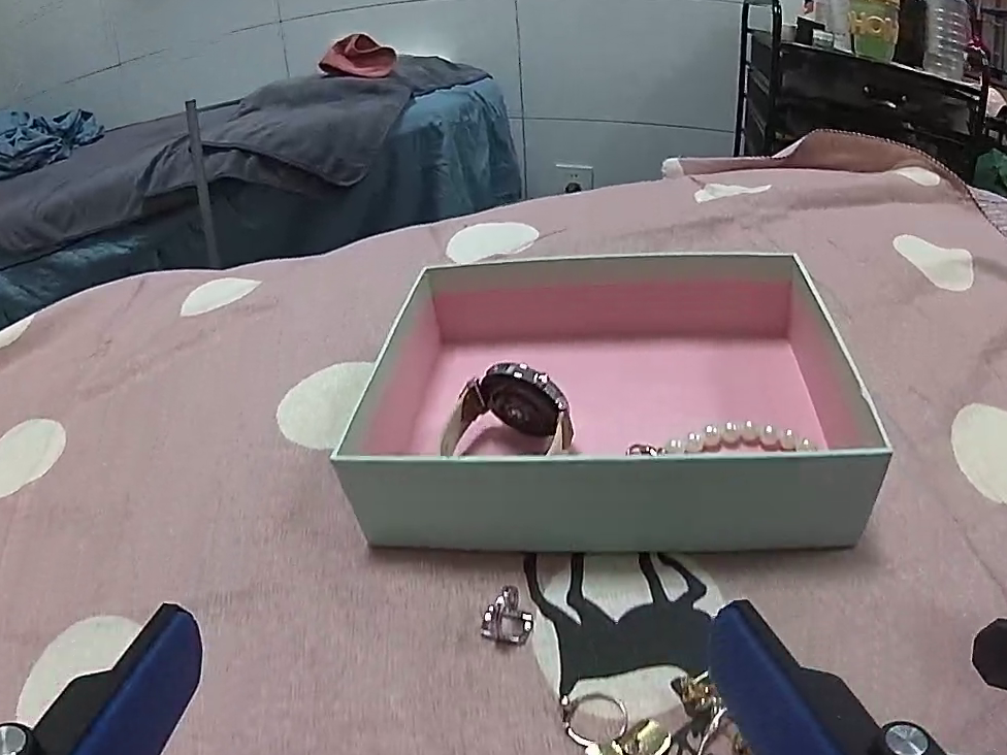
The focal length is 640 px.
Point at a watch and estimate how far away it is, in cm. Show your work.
Position in the image: (513, 394)
Opposite edges: (453, 409), (567, 406)
Apparent size = sqrt((567 - 453)^2 + (409 - 406)^2) = 114 px
Actual size: about 5.1 cm
Depth = focal length * actual size / apparent size = 640 * 5.1 / 114 = 28.6 cm
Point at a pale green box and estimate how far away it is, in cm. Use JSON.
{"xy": [713, 500], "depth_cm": 20.3}
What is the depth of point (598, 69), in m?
1.210
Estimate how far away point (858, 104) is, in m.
0.677
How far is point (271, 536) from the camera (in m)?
0.254
